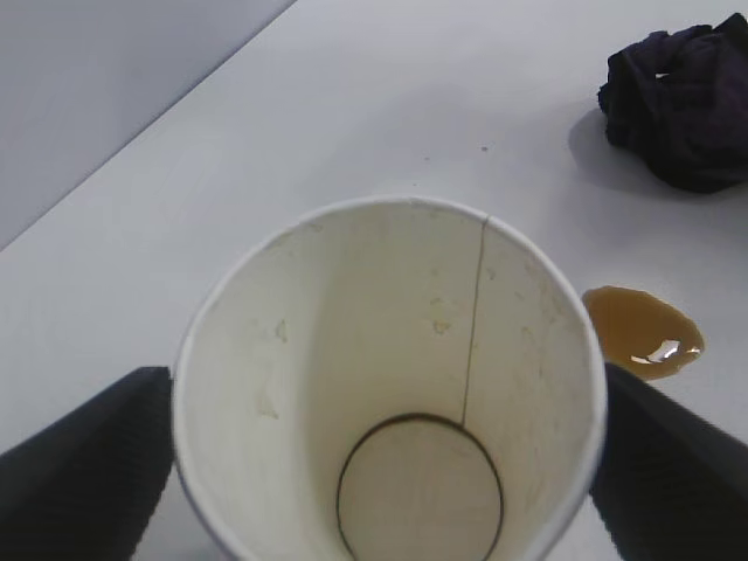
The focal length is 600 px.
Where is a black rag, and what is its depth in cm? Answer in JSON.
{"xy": [673, 96], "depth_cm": 29.0}
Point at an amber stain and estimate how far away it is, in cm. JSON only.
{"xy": [645, 336], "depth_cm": 26.2}
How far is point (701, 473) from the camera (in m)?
0.083
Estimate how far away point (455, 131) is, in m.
0.341
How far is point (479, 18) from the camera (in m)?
0.397
